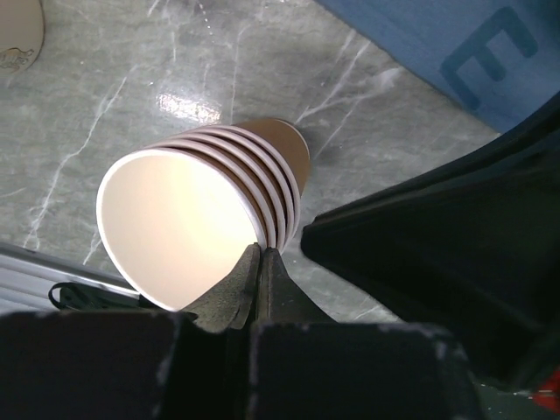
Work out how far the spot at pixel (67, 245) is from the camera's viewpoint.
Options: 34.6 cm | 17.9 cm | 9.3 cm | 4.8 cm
34.6 cm

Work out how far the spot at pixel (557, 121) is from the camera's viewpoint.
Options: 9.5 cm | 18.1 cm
9.5 cm

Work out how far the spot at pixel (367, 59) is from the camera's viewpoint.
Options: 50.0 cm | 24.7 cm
24.7 cm

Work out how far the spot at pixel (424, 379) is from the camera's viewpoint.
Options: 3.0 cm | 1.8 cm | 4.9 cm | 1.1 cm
3.0 cm

